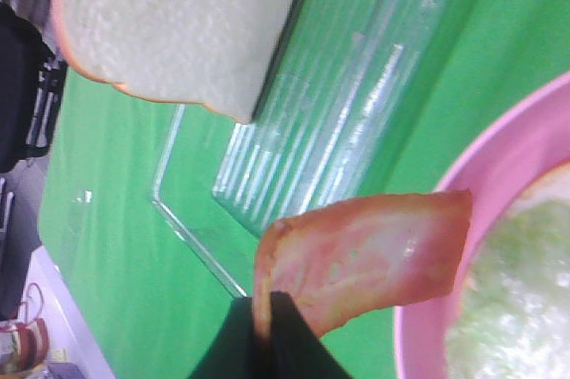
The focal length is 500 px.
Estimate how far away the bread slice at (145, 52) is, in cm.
29.5
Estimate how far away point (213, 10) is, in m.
0.28
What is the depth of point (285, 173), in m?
0.31
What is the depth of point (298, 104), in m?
0.30
